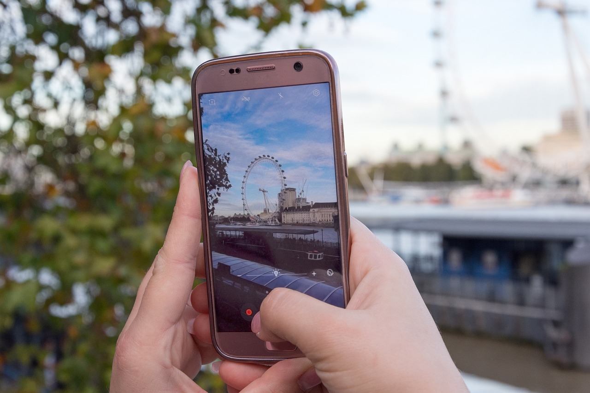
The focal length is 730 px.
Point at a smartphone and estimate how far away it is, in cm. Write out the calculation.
Pixel: (269, 189)
Edges: (265, 361), (274, 52)
Apparent size = sqrt((274 - 265)^2 + (361 - 52)^2) = 309 px
Actual size ≈ 13.9 cm
Depth = focal length * actual size / apparent size = 730 * 13.9 / 309 = 32.8 cm
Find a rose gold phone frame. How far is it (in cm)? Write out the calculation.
Pixel: (250, 80)
Edges: (255, 361), (276, 52)
Apparent size = sqrt((276 - 255)^2 + (361 - 52)^2) = 310 px
Actual size ≈ 14.1 cm
Depth = focal length * actual size / apparent size = 730 * 14.1 / 310 = 33.2 cm
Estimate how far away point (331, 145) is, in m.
0.320
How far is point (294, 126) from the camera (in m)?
0.322
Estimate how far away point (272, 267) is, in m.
0.329
